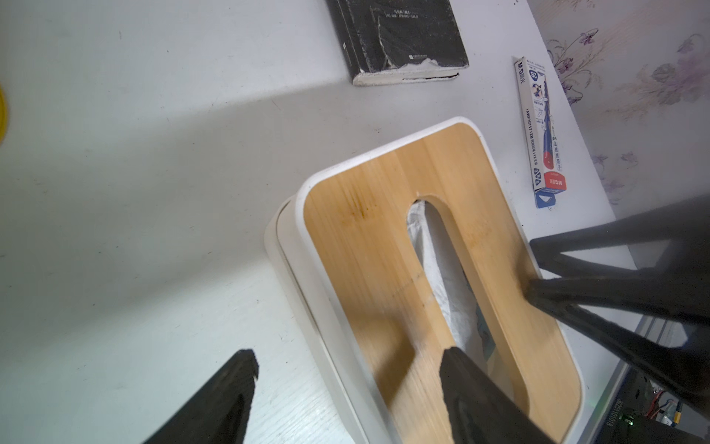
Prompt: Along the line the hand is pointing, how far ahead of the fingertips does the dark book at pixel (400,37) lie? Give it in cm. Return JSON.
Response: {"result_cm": 24.0}

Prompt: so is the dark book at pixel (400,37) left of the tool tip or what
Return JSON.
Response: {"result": false}

